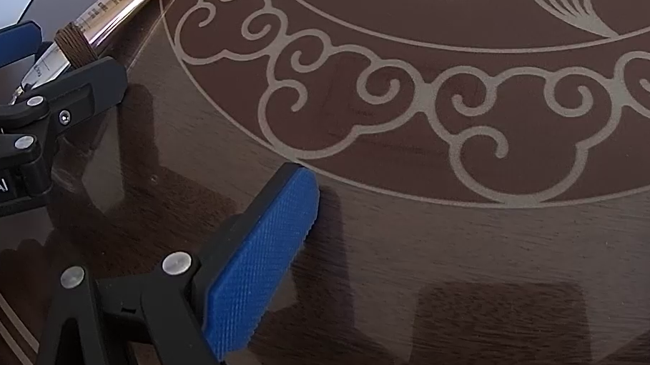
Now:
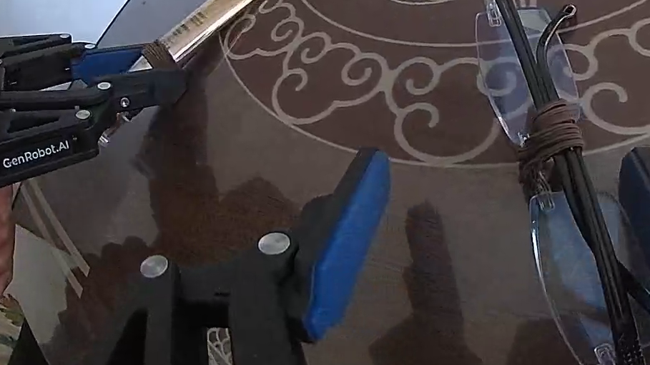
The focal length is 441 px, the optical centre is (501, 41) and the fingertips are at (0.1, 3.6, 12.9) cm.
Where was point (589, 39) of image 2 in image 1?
out of view
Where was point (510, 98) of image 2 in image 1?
[589, 118]
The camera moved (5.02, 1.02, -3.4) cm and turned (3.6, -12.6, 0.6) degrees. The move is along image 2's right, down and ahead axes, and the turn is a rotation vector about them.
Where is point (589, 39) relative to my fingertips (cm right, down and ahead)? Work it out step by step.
Match in image 1: out of view, so can't triangulate
Estimated depth ≈ 16.1 cm
Right of the camera = (x - centre x) × depth / focal length = (589 - 501) × 16.1 / 441 = 3.2 cm
Down from the camera = (y - centre y) × depth / focal length = (39 - 41) × 16.1 / 441 = -0.1 cm
From the fingertips = (right, down, depth) - fingertips = (3.2, -0.1, 16.1) - (0.1, 3.6, 12.9) = (3.1, -3.7, 3.2) cm
Between the fingers? no
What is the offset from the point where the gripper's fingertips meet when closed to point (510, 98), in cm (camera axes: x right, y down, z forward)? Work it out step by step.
Match in image 1: (589, 118)
Lens distortion: small
Without the rotation = (589, 118) rotated by (-3.6, 12.6, -0.6) degrees = (699, 152)
Parallax in x = 699 - 510 = 189 px
Pixels from centre = 699 - 501 = 198 px
Depth = (focal length × move right - pixels from centre × move ahead) / parallax = (441 × 5.02 - 198 × (-3.4)) / 189 = (2213.82 - (-673.2)) / 189 = 2887.02 / 189 = 15.3 cm
Right of the camera = (x - centre x) × depth / focal length = (510 - 501) × 15.3 / 441 = 0.3 cm
Down from the camera = (y - centre y) × depth / focal length = (98 - 41) × 15.3 / 441 = 2.0 cm
From the fingertips = (right, down, depth) - fingertips = (0.3, 2.0, 15.3) - (0.1, 3.6, 12.9) = (0.2, -1.6, 2.4) cm
Between the fingers? no
